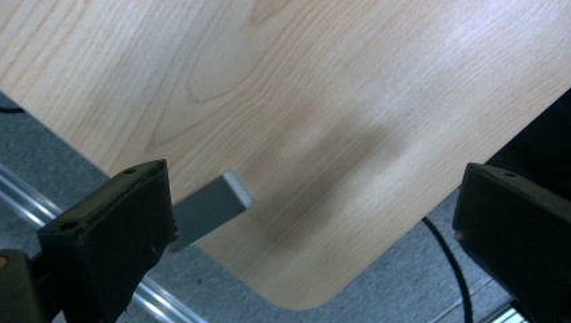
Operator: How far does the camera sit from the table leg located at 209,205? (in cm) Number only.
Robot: 13.9
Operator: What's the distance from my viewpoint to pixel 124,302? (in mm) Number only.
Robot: 70
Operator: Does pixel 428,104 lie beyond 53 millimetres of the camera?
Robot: Yep.
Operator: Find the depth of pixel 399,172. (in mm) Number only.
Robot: 138
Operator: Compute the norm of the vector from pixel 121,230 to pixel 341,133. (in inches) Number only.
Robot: 3.8
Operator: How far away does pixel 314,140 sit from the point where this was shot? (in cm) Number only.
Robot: 13.4
